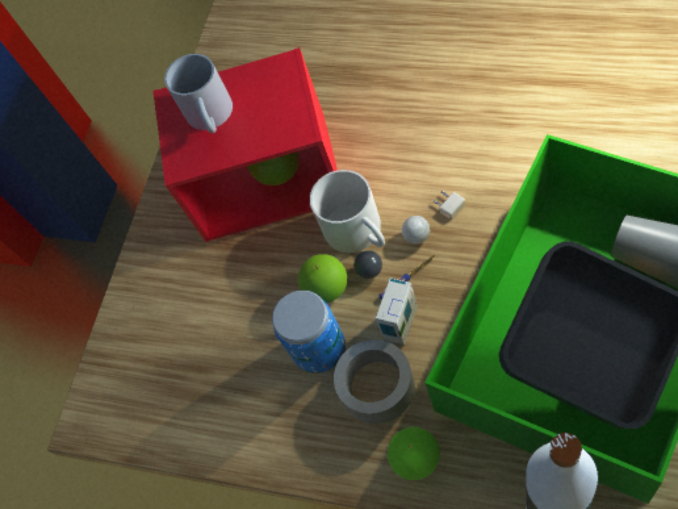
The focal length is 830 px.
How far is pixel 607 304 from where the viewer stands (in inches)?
40.79

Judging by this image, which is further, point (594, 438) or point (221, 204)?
point (221, 204)

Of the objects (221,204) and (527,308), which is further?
(221,204)

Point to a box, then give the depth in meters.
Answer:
[397,311], 1.125 meters

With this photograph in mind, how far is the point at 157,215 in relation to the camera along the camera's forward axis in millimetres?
1384

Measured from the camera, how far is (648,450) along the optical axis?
1044mm

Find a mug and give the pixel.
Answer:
(203, 101)

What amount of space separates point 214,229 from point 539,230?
507mm

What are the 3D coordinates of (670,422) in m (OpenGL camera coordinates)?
(0.433, -0.219, -1.055)

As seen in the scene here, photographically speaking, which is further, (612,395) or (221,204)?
(221,204)

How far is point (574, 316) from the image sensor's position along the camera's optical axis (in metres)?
1.03

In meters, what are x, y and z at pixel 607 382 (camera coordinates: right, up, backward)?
(0.335, -0.159, -1.015)

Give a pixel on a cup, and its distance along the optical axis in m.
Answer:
[661, 250], 1.089 m

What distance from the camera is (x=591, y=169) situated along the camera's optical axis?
1.17 metres

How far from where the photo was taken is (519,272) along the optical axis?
3.935 feet

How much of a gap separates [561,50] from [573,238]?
0.35 meters

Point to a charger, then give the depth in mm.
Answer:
(451, 205), 1258 mm

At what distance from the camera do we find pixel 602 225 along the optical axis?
3.962 ft

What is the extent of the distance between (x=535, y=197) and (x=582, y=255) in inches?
7.82

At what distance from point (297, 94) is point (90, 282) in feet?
4.25

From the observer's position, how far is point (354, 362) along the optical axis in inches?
45.37
